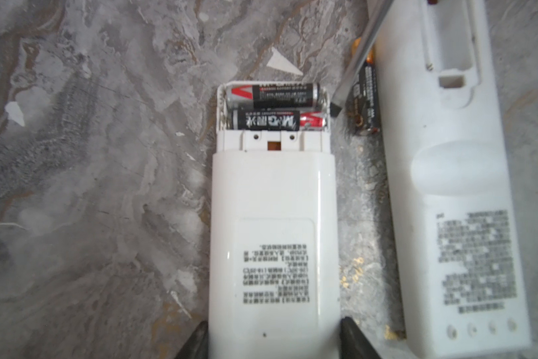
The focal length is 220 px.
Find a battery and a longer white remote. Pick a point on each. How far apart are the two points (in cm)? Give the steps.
Battery: at (258, 96), depth ≈ 10.1 cm
Longer white remote: at (447, 168), depth ≈ 9.3 cm
Gap in the image plane ≈ 8.6 cm
Depth gap = 10.1 − 9.3 = 0.8 cm
Straight-line distance = √(gap in the image plane² + depth gap²) = √(8.6² + 0.8²) = 8.6 cm
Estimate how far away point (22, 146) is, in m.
0.106
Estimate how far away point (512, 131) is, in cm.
11.7
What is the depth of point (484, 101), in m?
0.095
